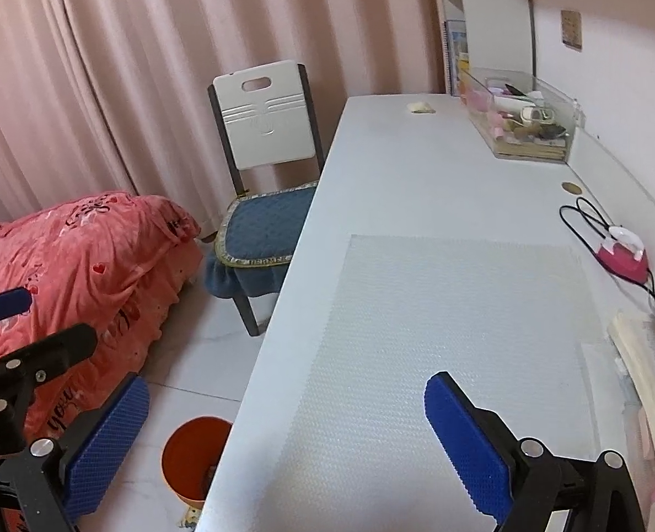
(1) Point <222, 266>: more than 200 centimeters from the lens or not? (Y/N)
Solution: N.
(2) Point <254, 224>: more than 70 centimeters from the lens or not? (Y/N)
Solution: Y.
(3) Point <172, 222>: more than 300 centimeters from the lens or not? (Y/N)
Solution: N.
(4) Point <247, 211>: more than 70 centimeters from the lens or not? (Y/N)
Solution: Y.
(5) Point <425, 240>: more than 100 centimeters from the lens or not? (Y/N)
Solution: N.
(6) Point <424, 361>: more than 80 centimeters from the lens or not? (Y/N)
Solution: N.
